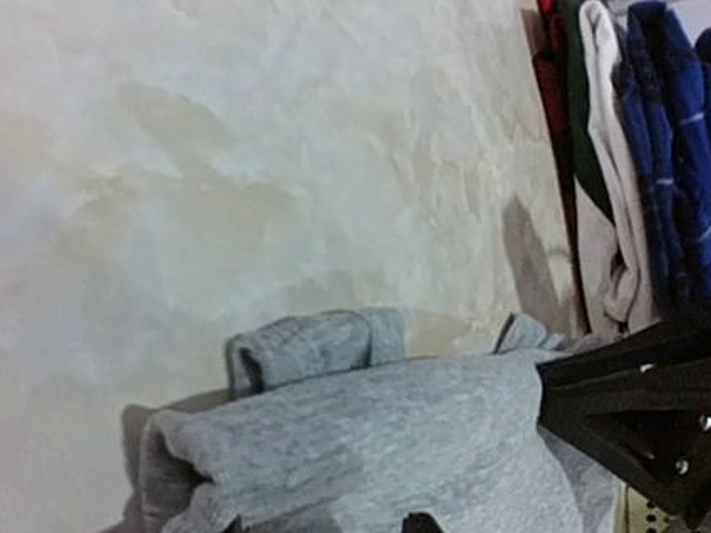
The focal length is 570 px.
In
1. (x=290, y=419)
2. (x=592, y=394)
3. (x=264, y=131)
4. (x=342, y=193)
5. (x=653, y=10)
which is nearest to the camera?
(x=290, y=419)

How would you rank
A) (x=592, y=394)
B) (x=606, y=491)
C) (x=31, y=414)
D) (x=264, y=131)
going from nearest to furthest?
(x=31, y=414) < (x=264, y=131) < (x=592, y=394) < (x=606, y=491)

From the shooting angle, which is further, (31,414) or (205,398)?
(205,398)

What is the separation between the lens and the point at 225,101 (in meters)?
0.122

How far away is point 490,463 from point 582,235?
0.185 m

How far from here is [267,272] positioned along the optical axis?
0.127 metres

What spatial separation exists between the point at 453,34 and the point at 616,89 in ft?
0.393

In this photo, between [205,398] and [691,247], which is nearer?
[205,398]

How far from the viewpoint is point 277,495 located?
97 millimetres

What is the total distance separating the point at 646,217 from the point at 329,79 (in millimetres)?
210

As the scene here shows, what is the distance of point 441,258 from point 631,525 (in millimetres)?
376

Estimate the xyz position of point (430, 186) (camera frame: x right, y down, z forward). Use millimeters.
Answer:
(25, -27, 191)

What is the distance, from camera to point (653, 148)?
282 mm

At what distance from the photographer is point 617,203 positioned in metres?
0.294

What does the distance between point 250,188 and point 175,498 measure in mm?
68

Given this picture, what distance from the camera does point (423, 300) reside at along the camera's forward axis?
0.587 ft

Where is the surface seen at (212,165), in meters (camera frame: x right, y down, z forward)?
(-0.030, -0.021, 0.117)

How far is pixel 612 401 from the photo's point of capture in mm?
195

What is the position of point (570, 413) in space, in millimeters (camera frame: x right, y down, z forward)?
(81, 55, 201)

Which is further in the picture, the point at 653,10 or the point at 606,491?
the point at 653,10

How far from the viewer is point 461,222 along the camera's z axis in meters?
0.206

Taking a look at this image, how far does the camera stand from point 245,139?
126 mm

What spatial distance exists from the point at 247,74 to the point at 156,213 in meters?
0.044
